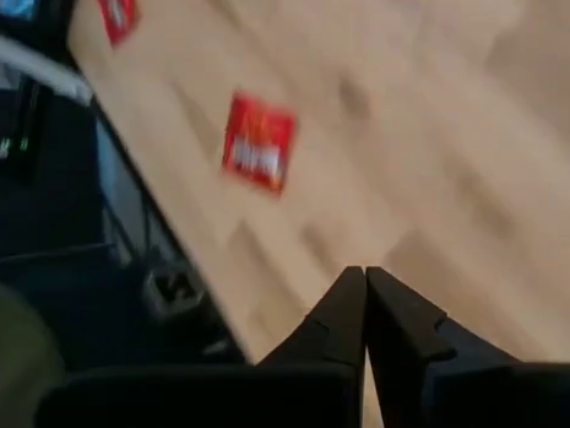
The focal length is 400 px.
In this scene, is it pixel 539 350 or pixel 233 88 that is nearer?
pixel 539 350

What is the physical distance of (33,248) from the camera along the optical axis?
7.477 feet

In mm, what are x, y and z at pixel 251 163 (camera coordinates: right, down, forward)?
(-28, -45, 362)

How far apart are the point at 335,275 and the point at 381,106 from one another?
133mm

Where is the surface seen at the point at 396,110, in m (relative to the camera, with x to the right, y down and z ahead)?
(0.075, -0.069, 0.261)

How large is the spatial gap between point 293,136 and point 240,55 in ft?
0.317

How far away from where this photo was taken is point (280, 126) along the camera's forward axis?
0.334 metres

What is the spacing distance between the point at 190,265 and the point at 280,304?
0.127 metres

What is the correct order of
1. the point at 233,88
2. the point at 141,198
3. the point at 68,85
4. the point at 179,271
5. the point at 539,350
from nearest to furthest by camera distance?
the point at 539,350
the point at 233,88
the point at 179,271
the point at 141,198
the point at 68,85

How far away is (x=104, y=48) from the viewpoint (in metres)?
0.528

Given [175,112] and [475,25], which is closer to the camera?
[475,25]

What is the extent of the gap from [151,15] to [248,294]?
320 millimetres

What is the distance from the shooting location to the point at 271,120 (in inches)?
13.39

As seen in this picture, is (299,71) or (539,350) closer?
(539,350)

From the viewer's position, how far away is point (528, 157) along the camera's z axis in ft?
0.682

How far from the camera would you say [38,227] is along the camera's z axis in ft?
7.640

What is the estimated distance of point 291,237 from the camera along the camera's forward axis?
0.340m

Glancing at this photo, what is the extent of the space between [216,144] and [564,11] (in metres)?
0.297

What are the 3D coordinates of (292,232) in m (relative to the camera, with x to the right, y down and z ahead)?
(0.007, 0.016, 0.338)

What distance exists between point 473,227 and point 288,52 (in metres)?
0.199

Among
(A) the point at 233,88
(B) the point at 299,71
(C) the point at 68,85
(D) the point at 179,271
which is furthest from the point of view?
(C) the point at 68,85

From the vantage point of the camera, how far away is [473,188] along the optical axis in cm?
23.1

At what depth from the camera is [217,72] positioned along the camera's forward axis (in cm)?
38.3
